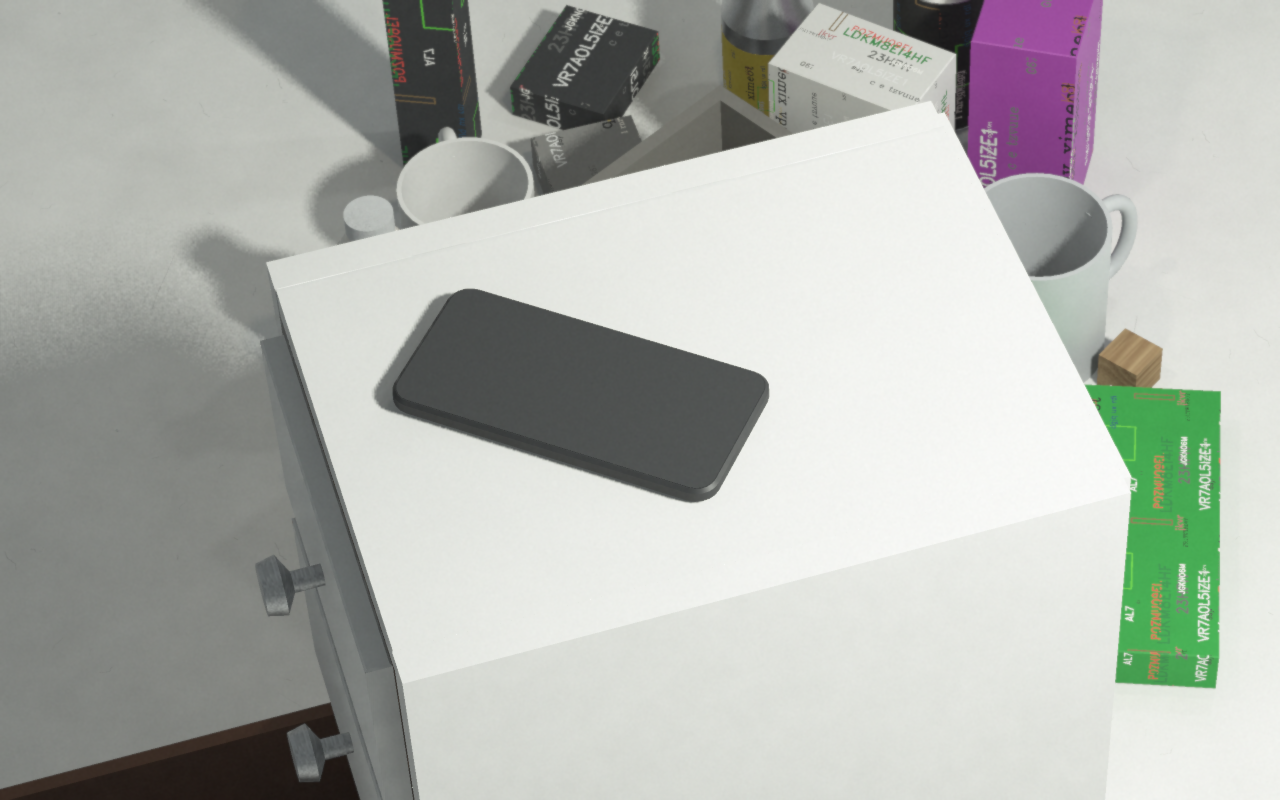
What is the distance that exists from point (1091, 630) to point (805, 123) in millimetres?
726

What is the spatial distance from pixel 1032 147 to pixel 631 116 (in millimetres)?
279

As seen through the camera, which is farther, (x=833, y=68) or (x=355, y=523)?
(x=833, y=68)

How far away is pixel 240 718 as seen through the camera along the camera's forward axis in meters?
2.182

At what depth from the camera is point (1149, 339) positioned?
2346 millimetres

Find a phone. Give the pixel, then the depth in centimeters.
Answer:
[582, 394], 162.9 centimeters

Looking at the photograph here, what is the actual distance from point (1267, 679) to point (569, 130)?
601 mm

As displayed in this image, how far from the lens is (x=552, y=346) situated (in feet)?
5.408

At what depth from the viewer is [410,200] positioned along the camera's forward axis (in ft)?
7.791

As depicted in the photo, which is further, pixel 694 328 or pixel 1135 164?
pixel 1135 164

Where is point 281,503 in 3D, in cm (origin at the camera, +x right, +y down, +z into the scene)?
(-21.8, 6.3, 228.9)

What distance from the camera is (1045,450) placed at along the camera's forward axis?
5.273 ft

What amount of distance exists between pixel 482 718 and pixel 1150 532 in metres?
0.733

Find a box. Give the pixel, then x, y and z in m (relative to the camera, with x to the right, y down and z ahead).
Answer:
(584, 70), at (-0.037, -0.218, 2.490)

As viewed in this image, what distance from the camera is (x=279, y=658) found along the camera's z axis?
2.210 metres

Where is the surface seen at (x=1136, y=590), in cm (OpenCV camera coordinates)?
(28.7, 11.0, 217.7)

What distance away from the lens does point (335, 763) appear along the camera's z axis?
192.3cm

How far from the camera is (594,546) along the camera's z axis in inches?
62.33

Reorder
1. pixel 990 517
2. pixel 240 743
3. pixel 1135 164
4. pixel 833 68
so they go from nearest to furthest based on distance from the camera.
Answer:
pixel 990 517 → pixel 240 743 → pixel 833 68 → pixel 1135 164
